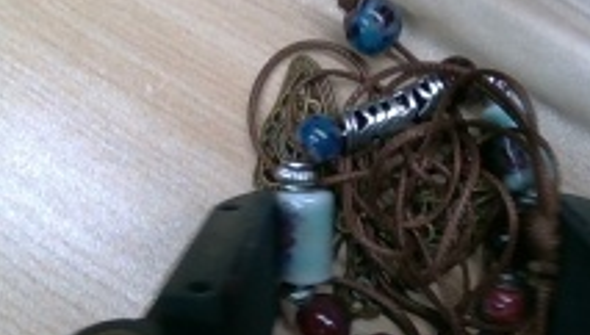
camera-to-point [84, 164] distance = 118 mm.
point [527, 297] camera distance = 85 mm.
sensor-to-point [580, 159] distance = 106 mm.
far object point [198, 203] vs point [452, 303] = Point [198, 203].
